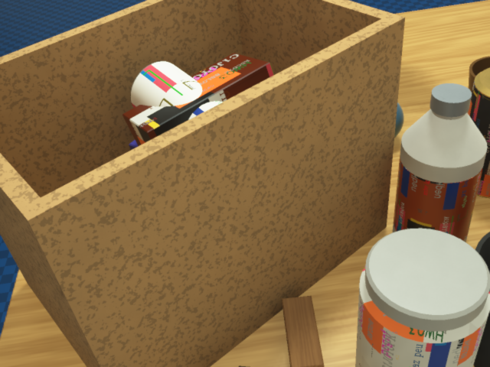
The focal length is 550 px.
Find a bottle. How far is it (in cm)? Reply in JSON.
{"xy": [440, 166], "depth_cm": 43.9}
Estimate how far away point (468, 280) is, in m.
0.33
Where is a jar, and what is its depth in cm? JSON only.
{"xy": [422, 301], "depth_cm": 31.8}
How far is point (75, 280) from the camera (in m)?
0.31
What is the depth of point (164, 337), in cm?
39.0
